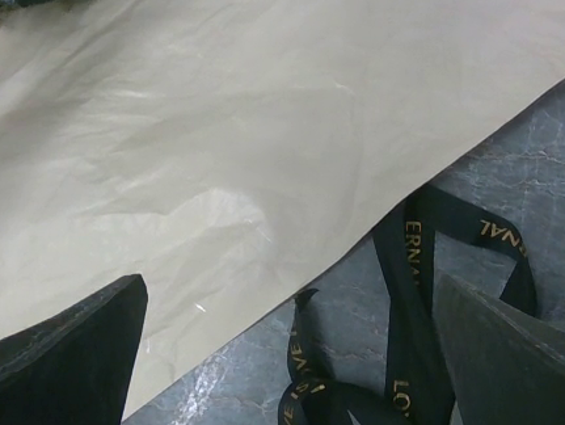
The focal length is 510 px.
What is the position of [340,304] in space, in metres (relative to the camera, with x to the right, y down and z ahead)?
(0.037, 0.058, 0.323)

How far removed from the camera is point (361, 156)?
0.342 metres

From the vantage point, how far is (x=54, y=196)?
1.268 feet

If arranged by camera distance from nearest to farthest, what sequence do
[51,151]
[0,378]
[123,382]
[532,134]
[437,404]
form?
[0,378] < [123,382] < [437,404] < [532,134] < [51,151]

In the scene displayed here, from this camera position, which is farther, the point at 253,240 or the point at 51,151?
the point at 51,151

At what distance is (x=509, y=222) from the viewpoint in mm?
308

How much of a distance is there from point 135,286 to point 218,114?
24.8 centimetres

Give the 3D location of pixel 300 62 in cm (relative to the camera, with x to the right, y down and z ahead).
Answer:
(1.3, -10.8, 37.0)

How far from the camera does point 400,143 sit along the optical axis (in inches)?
13.32

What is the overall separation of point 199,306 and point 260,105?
146mm

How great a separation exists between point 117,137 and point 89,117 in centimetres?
3.1

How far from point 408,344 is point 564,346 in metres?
0.224

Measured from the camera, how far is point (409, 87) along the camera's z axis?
1.139 feet

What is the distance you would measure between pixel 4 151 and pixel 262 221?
8.75 inches

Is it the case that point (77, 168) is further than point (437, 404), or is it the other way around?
point (77, 168)

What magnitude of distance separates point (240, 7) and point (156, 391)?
0.932 ft

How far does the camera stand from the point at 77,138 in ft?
1.294

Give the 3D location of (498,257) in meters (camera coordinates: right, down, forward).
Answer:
(0.132, 0.028, 0.308)

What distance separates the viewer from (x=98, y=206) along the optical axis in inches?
14.78

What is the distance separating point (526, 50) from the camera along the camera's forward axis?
1.072ft

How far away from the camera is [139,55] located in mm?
402

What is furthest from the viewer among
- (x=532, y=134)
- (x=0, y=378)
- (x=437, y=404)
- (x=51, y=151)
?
(x=51, y=151)

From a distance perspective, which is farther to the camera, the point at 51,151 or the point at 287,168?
the point at 51,151
